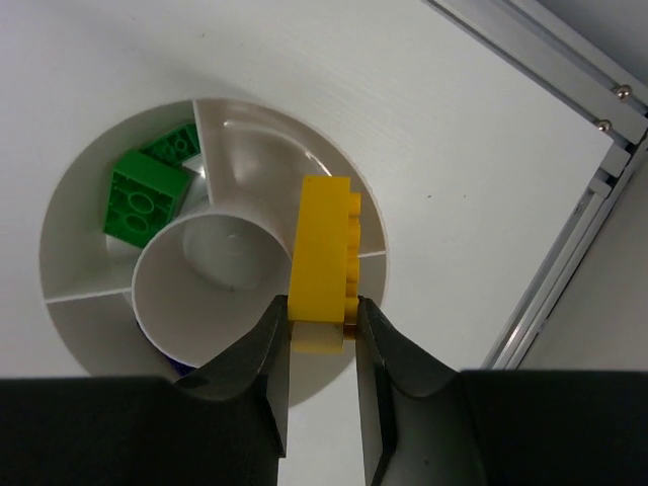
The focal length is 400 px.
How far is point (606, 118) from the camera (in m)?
0.31
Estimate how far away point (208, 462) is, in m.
0.05
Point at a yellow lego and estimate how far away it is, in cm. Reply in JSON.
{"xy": [322, 294], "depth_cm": 13.8}
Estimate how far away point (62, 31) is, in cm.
22.0
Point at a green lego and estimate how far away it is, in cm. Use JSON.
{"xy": [147, 189], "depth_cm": 22.8}
